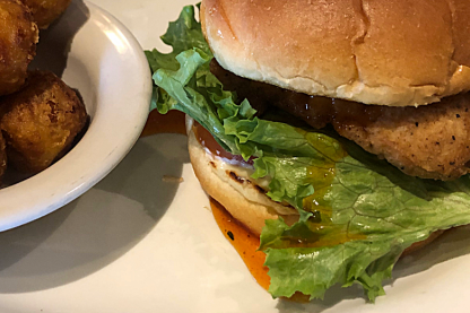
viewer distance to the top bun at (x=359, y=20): 8.0 inches
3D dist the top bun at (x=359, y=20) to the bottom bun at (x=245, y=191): 2.7 inches
